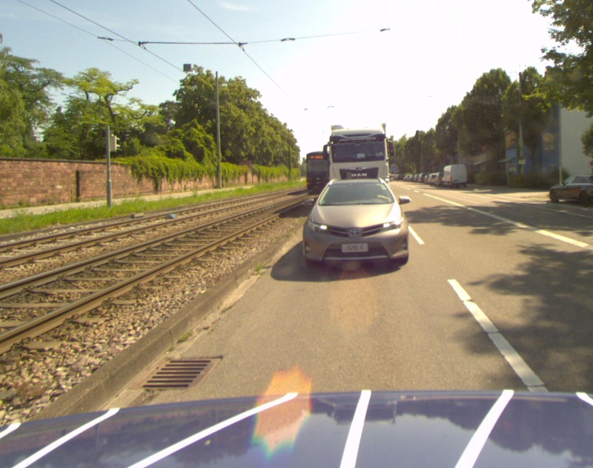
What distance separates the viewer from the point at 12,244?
11.6 meters

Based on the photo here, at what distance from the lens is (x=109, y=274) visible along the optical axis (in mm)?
8284

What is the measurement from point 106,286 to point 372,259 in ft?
13.8

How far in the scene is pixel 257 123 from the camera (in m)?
60.4

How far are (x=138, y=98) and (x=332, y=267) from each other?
48967mm

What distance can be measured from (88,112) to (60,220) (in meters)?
40.4

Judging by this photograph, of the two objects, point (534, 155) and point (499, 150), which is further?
point (499, 150)

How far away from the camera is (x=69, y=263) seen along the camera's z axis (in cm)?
932

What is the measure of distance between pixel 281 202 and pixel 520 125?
2421 cm

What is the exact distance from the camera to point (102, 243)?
11.0 metres

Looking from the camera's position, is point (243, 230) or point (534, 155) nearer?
point (243, 230)

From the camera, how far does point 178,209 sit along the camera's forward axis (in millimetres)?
20234

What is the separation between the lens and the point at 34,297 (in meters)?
6.75

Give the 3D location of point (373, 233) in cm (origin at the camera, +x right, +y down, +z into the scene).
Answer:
(123, -2, 640)

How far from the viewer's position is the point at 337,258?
20.5 feet

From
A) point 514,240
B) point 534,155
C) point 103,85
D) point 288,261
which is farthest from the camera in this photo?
point 103,85

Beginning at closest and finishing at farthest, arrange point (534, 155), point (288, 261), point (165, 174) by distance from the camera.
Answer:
point (288, 261)
point (165, 174)
point (534, 155)

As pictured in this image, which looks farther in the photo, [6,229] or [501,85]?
[501,85]

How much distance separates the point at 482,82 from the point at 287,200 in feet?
100

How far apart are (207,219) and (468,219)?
9704 mm

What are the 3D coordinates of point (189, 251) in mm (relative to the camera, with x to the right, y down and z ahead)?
(-2294, 348, 10199)

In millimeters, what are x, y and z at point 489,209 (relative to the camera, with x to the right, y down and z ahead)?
(8005, -967, 16251)

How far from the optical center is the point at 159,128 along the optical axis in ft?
181
